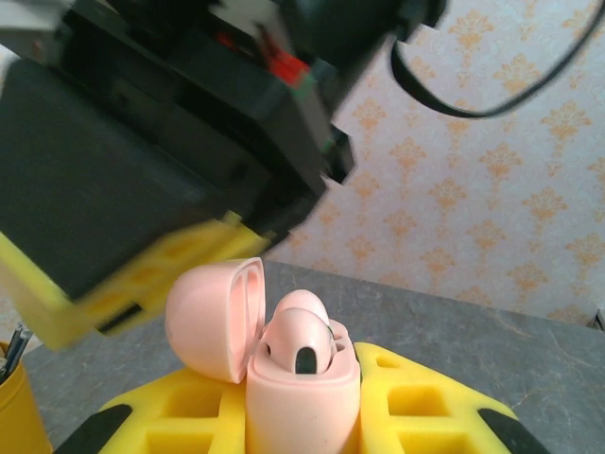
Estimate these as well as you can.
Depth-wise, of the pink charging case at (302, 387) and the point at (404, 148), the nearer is the pink charging case at (302, 387).
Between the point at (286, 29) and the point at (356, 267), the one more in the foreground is the point at (286, 29).
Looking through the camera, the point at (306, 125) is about 7.8 cm away.
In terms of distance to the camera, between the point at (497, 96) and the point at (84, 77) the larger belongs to the point at (497, 96).
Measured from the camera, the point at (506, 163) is 56.6 cm away.
